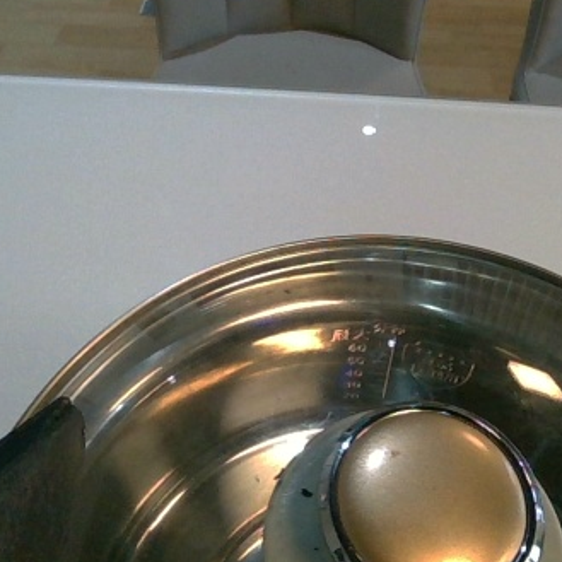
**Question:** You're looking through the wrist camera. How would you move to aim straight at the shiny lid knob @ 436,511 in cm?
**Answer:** 2 cm right, 3 cm down

